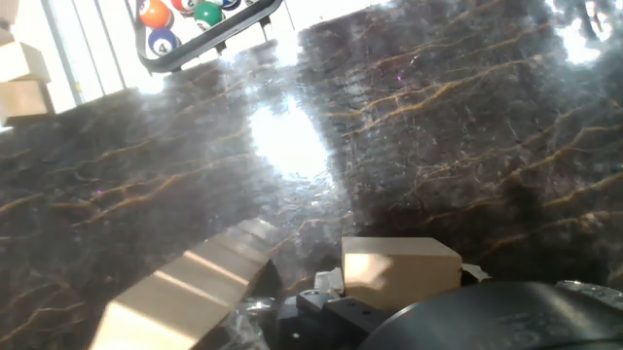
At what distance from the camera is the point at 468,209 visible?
15.44 inches

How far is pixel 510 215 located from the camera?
0.391m

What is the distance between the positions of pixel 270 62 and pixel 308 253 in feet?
0.572

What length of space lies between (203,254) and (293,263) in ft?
0.342

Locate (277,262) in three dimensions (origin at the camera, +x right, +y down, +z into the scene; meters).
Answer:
(-0.036, 0.076, 0.398)

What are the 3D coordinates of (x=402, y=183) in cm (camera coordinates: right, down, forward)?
(7.6, 0.5, 39.3)

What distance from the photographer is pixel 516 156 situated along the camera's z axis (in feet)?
1.280

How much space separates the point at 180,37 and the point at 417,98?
21.9 centimetres

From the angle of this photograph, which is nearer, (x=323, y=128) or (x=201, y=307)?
(x=201, y=307)

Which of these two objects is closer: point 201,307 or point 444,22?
point 201,307

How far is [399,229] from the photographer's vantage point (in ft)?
1.292

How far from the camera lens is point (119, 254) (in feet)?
1.314

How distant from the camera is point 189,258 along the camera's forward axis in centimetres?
29.8

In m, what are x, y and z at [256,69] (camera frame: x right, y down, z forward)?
(-0.055, -0.097, 0.395)

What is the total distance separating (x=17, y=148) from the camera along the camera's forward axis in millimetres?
401

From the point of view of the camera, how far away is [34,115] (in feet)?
1.264

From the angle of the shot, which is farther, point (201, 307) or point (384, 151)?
point (384, 151)

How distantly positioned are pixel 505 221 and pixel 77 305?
1.289 feet

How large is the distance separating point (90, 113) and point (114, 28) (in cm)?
8.0

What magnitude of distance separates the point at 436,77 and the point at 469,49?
38mm

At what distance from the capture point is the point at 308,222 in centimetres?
39.6
